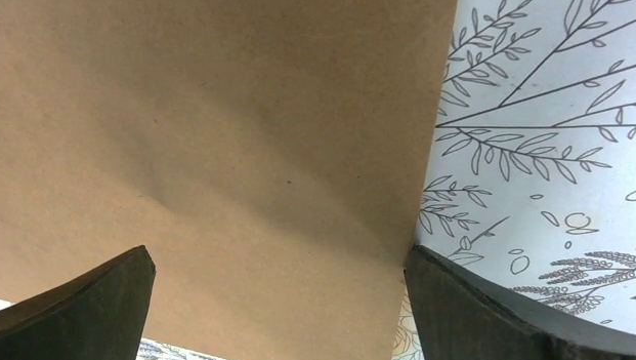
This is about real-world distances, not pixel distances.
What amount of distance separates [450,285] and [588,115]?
0.051 meters

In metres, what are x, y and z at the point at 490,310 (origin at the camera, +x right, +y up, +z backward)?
(0.034, -0.026, -0.090)

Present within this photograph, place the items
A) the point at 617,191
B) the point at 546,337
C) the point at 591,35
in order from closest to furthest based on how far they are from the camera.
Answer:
the point at 546,337
the point at 591,35
the point at 617,191

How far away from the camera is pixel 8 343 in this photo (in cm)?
6.6

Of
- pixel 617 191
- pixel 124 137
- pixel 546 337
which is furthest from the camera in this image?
pixel 124 137

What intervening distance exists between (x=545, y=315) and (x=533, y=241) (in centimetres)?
5.4

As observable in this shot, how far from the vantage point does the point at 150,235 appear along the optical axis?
0.179 m

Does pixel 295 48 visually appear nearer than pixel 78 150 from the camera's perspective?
Yes

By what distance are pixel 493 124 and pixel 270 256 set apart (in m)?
0.093

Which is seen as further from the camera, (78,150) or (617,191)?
(78,150)

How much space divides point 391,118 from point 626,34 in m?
0.051

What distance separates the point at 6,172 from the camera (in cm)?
17.5

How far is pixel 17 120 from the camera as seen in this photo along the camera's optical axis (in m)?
0.153

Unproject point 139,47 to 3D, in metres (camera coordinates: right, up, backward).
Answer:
(-0.050, 0.037, -0.122)

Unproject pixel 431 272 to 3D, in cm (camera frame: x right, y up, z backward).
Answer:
(3.1, -2.5, -12.3)

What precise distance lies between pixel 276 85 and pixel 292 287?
9.1cm

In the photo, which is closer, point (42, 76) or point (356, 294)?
point (42, 76)

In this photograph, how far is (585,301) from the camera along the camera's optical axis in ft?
0.487

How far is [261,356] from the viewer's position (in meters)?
0.225

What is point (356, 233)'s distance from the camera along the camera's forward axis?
0.495ft

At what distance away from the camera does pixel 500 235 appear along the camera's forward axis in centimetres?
13.8

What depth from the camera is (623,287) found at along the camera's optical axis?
0.464 feet

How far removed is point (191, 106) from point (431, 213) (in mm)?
80
